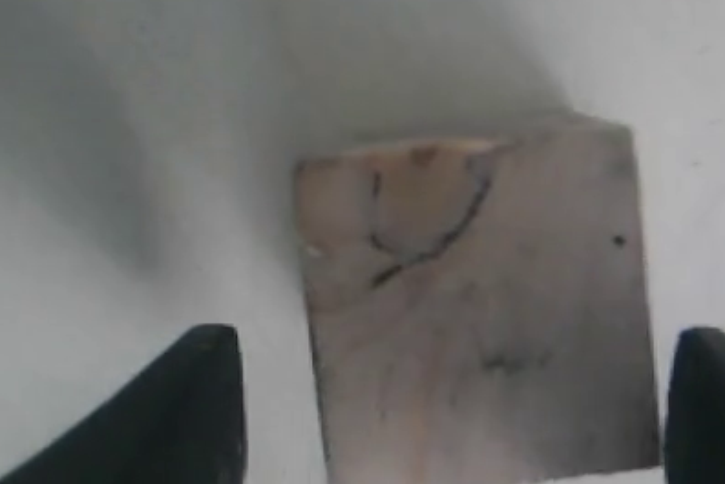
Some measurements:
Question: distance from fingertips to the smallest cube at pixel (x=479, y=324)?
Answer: 0.022 metres

